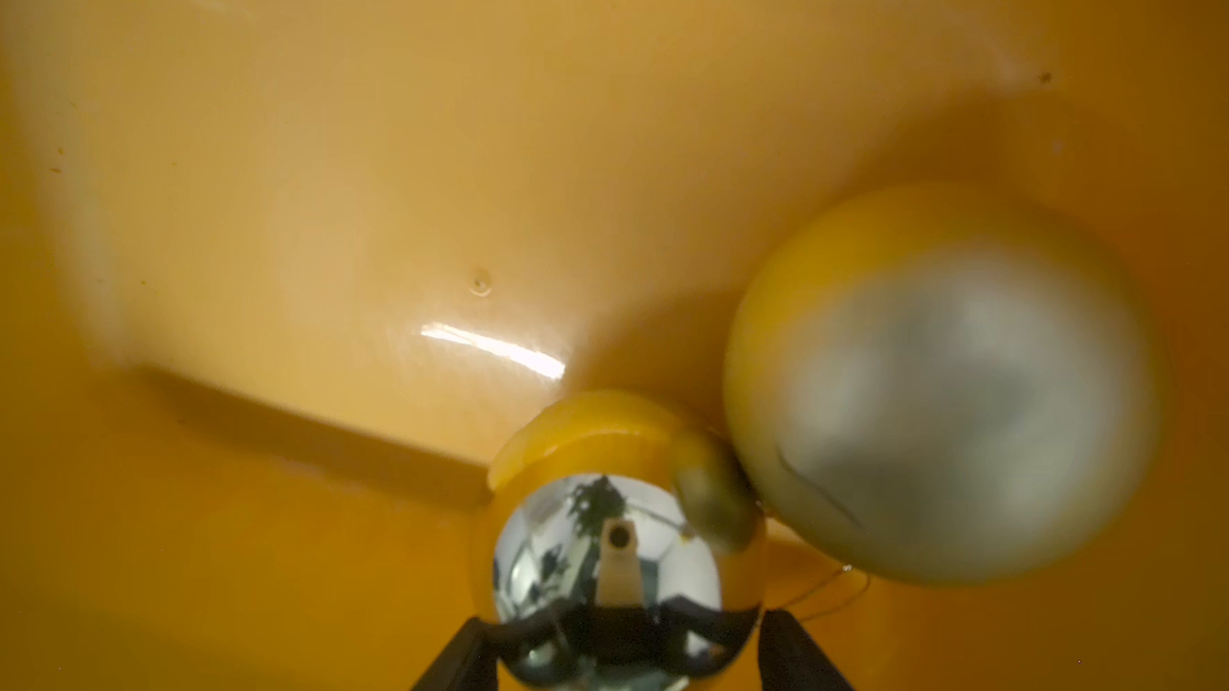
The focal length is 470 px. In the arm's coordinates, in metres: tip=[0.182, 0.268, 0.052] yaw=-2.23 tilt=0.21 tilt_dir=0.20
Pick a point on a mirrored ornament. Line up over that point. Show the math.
Mirrored ornament: pixel (616, 579)
Going straight down, the gripper lands at: (647, 530)
Error right in the picture ≈ 0.000 m
Error up in the picture ≈ 0.026 m (measured in the arm's xy plane; from this camera angle, the point appears below the landing spot)
Picture right, in the arm's axes = (cos(yaw), sin(yaw)) = (cos(-2.23), sin(-2.23)) = (-0.612, -0.790)
Picture up, in the arm's axes = (-sin(yaw), cos(yaw)) = (0.790, -0.612)
Move = error right × picture right + error up × picture up = 0.000 × (-0.612, -0.790) + 0.026 × (0.790, -0.612) = (0.021, -0.016) m
Target = tip + move = (0.182, 0.268) + (0.021, -0.016) = (0.203, 0.252) m
Length of the move = √(0.021² + (-0.016)²) = 0.026 m
Lined up before the move (within 0.02 m)? 0.026 ≥ 0.02, so no
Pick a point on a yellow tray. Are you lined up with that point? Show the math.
Yellow tray: pixel (327, 185)
Going straight down, the gripper lands at: (647, 530)
Error right in the picture ≈ -0.077 m
Error up in the picture ≈ 0.083 m
Picture right, in the arm's axes = (cos(yaw), sin(yaw)) = (cos(-2.23), sin(-2.23)) = (-0.612, -0.790)
Picture up, in the arm's axes = (-sin(yaw), cos(yaw)) = (0.790, -0.612)
Move = error right × picture right + error up × picture up = -0.077 × (-0.612, -0.790) + 0.083 × (0.790, -0.612) = (0.113, 0.010) m
Target = tip + move = (0.182, 0.268) + (0.113, 0.010) = (0.295, 0.278) m
Length of the move = √(0.113² + 0.010²) = 0.113 m
Lined up (within 0.02 m)? 0.113 ≥ 0.02, so no
